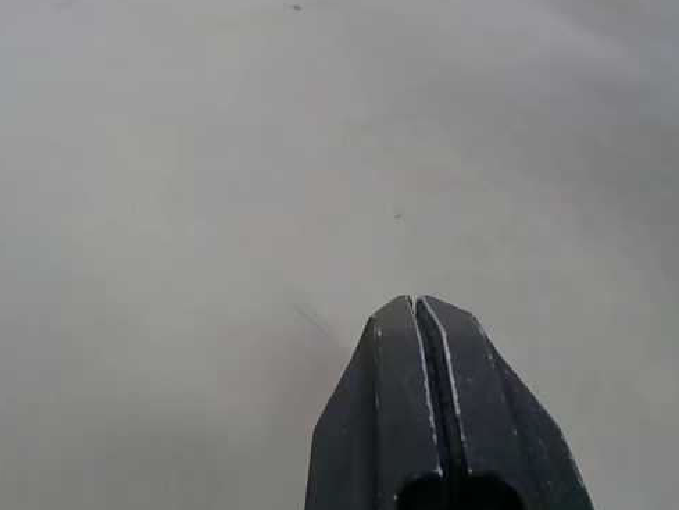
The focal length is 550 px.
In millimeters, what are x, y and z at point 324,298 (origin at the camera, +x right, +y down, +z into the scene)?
(-4, 12, 154)

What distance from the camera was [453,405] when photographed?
6.3cm

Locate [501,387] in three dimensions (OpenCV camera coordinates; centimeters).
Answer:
(2.0, 1.6, 6.6)

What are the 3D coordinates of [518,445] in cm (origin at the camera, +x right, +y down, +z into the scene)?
(2.0, 2.1, 5.9)

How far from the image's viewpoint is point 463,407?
62mm

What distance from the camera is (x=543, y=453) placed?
6.0 centimetres

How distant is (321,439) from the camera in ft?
0.209

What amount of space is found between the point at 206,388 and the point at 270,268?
0.043 m

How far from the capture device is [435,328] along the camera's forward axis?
76 mm

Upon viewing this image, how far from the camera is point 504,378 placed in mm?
68

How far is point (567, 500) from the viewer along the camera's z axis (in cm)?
5.5

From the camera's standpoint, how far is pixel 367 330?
0.078m

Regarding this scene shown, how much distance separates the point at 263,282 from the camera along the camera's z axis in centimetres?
15.6
